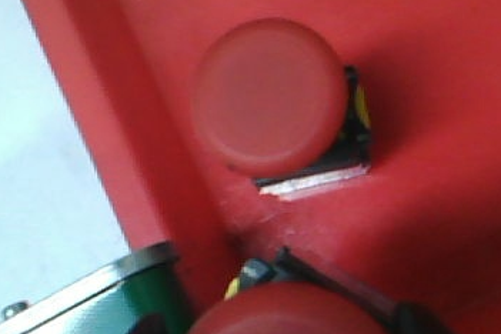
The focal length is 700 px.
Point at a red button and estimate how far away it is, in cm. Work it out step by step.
Location: (271, 93)
Opposite edges: (271, 19), (271, 176)
Size in pixels = 176 - 19 = 157 px
True size ~ 3.5 cm
Distance from the camera = focal length * true size / size in pixels = 700 * 3.5 / 157 = 15.6 cm
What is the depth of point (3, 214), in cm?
25.1
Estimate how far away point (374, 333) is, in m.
0.097
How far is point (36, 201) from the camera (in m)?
0.249
